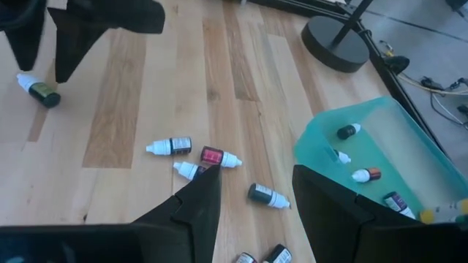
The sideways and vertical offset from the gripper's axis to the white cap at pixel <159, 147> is 9.3cm to the left and 5.0cm down.
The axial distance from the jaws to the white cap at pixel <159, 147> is 14.1cm.
